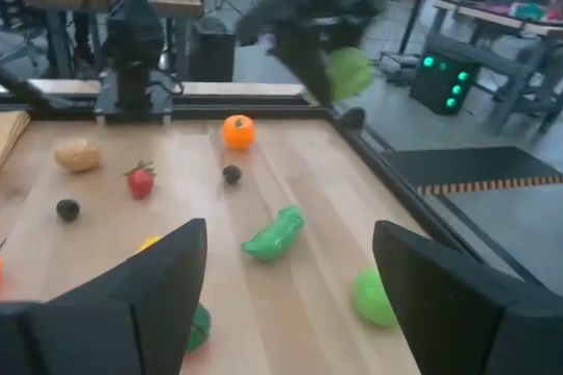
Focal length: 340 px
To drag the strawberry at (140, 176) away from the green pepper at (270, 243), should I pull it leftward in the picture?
yes
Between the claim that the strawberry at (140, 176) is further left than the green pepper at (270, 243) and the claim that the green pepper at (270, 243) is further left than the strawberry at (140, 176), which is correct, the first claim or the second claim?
the first claim
